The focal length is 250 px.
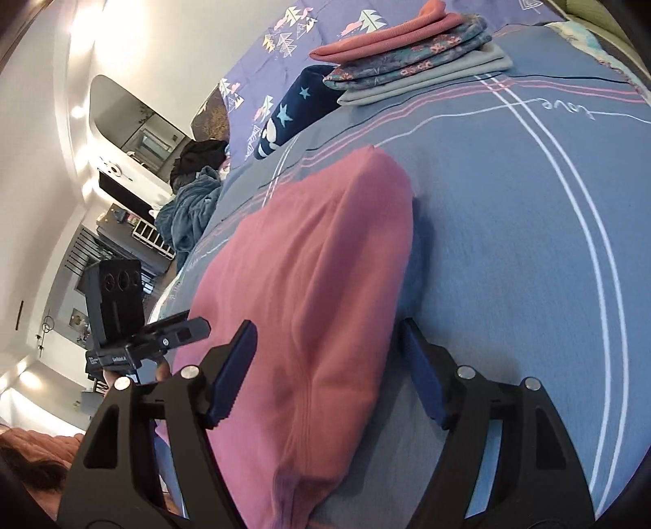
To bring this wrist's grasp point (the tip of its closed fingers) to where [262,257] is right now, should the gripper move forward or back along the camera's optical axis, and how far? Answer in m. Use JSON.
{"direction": "forward", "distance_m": 0.066}

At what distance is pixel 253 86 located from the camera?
996 mm

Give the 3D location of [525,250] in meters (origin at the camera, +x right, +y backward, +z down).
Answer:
(0.094, -0.090, -0.004)

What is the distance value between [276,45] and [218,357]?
1.295 metres

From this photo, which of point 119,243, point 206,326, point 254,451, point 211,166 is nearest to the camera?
point 254,451

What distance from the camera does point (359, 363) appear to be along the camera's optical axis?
0.327 ft

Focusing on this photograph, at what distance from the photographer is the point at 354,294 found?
0.371 ft

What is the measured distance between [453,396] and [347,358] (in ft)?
0.160

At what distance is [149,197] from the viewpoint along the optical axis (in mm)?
2799

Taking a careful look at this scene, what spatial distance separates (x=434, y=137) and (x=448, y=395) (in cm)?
17.5

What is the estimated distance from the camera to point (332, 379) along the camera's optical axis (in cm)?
10.1

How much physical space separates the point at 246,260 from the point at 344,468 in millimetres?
178

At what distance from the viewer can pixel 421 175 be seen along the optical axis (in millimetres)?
154

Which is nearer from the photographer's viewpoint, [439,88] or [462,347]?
[462,347]

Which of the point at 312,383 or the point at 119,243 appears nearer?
the point at 312,383

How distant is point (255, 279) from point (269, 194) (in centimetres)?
17.5

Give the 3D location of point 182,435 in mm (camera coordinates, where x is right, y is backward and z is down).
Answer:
(-38, -45, 47)

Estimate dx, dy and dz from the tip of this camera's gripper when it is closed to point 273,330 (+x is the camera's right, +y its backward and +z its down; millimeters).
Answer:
(-32, -11, 6)

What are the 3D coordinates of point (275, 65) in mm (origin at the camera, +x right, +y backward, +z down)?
(-230, -875, -875)

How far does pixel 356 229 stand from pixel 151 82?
221.5 centimetres

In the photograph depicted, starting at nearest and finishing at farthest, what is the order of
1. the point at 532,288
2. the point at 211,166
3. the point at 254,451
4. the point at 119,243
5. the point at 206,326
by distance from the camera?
the point at 532,288 < the point at 254,451 < the point at 206,326 < the point at 211,166 < the point at 119,243

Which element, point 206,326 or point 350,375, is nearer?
point 350,375

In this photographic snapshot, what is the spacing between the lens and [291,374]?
0.386ft

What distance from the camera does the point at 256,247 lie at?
0.706ft

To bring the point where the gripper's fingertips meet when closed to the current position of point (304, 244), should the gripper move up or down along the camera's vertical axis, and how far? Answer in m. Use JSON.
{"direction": "up", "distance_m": 0.045}

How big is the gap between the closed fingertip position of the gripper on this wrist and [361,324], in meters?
0.030

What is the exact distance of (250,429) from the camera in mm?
117
